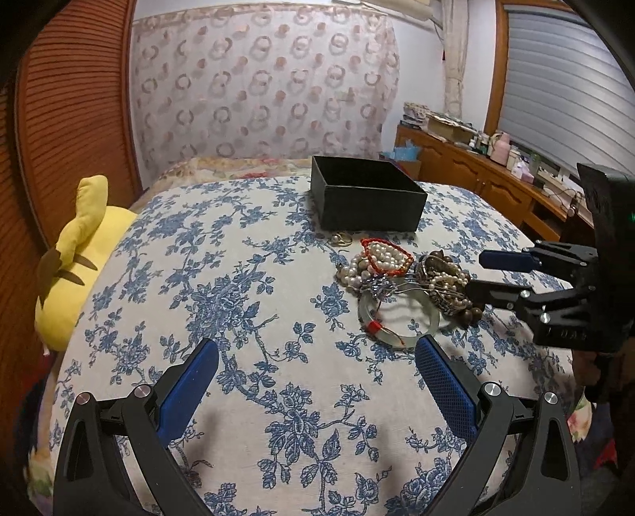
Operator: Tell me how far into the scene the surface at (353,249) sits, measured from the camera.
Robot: 26.5 cm.
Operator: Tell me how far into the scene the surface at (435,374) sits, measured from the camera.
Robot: 8.7 cm.
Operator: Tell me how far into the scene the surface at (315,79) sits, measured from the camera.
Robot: 159.0 cm.
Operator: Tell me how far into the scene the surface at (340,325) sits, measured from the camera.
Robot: 18.7 cm.
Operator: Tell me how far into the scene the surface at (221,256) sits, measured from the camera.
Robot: 23.9 cm.
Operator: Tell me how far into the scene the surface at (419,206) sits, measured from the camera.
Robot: 27.6 cm.
